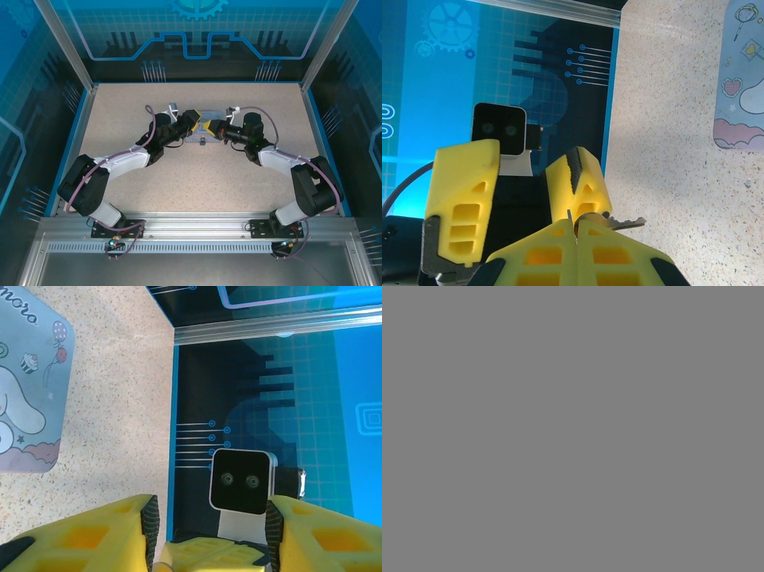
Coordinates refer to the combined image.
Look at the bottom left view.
I need the distance from the fingertips to the pale blue cartoon tin at (x=20, y=370). A rough figure will do.
Answer: around 18 cm
